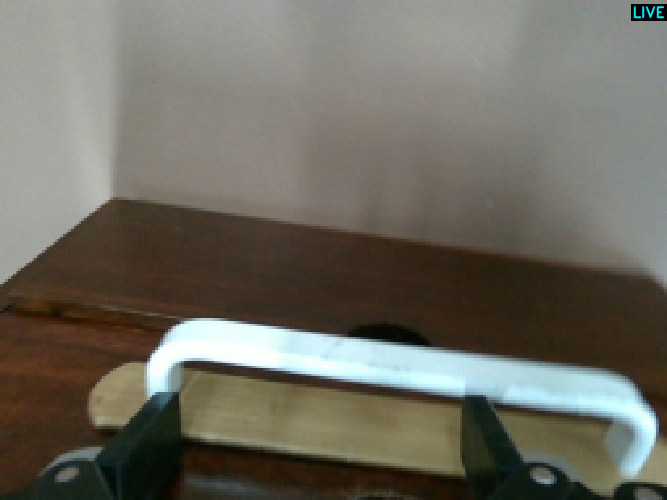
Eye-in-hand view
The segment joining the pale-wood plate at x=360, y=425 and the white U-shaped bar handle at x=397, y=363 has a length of 1.2 inches.
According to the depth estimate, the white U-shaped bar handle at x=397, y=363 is 5.7 inches from the camera.
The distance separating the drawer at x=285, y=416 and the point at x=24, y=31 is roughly 9.6 inches.
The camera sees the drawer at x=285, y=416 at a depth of 6.4 inches.
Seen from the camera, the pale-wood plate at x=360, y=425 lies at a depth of 6.4 inches.
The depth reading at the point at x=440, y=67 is 9.7 inches.
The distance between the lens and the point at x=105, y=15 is 9.7 inches.
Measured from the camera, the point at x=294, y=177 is 11.2 inches away.
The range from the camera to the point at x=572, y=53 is 9.3 inches.
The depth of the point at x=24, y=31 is 10.0 inches.
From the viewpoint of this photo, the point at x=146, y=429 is 5.1 inches away.
